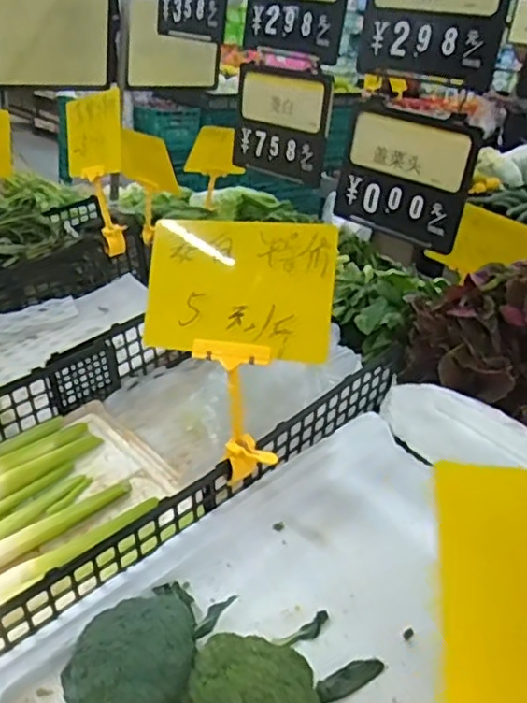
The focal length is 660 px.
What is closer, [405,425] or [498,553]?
[498,553]

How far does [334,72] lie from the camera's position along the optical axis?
44.40 inches

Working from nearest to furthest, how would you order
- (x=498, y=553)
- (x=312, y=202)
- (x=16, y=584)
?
(x=498, y=553) → (x=16, y=584) → (x=312, y=202)

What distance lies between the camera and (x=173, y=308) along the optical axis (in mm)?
726

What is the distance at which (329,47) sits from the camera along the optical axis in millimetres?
1128

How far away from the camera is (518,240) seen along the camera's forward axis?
4.953 feet

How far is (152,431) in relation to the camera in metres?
0.95

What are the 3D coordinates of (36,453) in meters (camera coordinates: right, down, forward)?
(-0.308, 0.139, 0.887)

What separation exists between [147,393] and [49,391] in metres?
0.17

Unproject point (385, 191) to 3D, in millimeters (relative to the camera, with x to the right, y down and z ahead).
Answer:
(202, -266, 1085)

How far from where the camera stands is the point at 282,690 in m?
0.52

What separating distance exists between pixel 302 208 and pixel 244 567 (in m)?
1.69

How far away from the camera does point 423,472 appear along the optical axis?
2.813 feet

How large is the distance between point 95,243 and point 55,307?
0.16m

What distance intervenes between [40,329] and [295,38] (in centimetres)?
70.8

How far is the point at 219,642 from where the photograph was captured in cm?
54.4

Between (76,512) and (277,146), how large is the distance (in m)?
0.79

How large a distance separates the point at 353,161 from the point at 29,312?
0.65 m

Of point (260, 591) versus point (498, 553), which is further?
point (260, 591)

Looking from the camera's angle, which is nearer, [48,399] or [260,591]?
[260,591]

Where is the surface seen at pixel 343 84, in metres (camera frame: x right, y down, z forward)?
(0.138, -0.460, 1.118)

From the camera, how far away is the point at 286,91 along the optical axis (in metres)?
1.22

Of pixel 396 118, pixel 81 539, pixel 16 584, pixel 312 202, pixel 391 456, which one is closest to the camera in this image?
pixel 16 584
